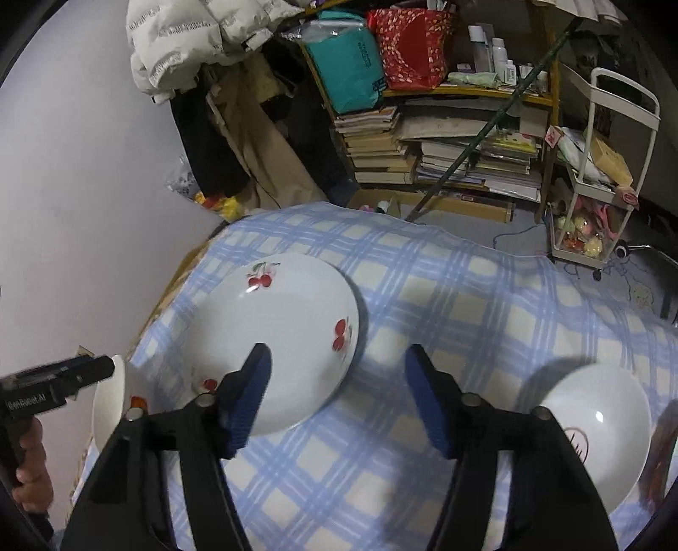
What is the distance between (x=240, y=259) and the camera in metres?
0.338

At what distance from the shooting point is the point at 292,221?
355 millimetres

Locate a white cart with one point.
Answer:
[593, 191]

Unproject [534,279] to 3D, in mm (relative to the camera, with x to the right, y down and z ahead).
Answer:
(187, -1, 198)

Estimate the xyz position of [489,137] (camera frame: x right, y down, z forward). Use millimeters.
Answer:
(432, -410, 575)

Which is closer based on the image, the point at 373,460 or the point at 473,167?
the point at 373,460

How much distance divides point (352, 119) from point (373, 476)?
82.3 centimetres

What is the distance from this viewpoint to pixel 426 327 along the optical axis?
0.666 ft

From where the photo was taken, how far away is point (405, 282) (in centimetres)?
23.5

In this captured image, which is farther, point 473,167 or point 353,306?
point 473,167

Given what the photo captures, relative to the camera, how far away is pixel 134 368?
223 millimetres

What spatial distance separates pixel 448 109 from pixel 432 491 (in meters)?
0.842

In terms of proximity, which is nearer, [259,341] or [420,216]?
[259,341]

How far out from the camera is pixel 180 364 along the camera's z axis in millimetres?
260

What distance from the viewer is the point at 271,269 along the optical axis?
281 millimetres

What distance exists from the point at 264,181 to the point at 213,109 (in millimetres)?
349

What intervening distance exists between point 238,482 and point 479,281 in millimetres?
280

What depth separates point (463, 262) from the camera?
0.233 metres
